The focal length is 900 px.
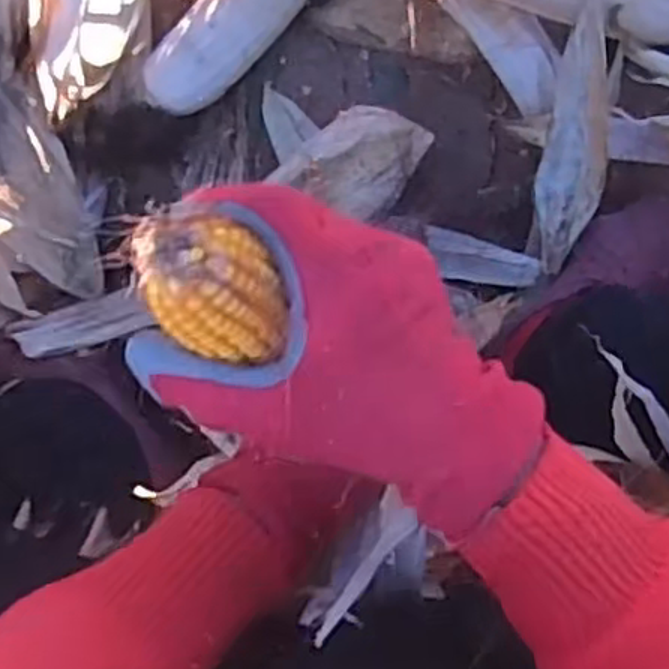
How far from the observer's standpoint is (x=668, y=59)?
631mm

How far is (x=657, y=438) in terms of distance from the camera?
0.449 metres

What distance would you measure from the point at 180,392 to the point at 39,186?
0.362 meters

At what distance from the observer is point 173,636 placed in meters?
0.345

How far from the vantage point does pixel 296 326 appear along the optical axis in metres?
0.312

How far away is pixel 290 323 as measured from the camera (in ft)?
1.024

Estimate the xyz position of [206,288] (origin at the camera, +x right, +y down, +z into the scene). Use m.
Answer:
(-0.039, -0.015, 0.289)

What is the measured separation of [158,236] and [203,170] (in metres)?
0.398

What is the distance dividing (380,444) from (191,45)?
1.394 ft

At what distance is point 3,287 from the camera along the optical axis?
0.639m

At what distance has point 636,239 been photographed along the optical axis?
2.037 ft

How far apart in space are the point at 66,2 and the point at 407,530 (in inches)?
17.34

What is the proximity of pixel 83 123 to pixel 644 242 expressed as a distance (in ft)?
1.358

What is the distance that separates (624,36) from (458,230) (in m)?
0.190

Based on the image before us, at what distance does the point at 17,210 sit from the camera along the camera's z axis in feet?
2.055

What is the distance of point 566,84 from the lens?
630 millimetres

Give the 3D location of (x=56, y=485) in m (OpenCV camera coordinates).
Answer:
(-0.155, 0.082, 0.550)

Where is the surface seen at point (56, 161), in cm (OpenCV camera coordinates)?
(-19.1, -12.2, 63.9)
